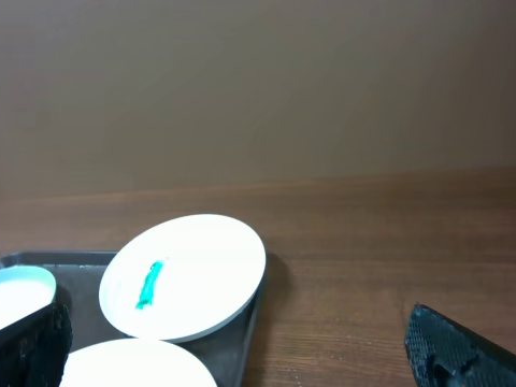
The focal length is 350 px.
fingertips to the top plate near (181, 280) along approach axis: 24.8 centimeters
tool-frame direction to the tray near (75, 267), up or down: Down
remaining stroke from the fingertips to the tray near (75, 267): 31.2 centimeters
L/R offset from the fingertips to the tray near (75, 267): 22.2 centimeters to the left
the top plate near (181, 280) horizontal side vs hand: Left
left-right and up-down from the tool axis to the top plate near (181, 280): 6.7 centimeters to the left / 18.5 centimeters down
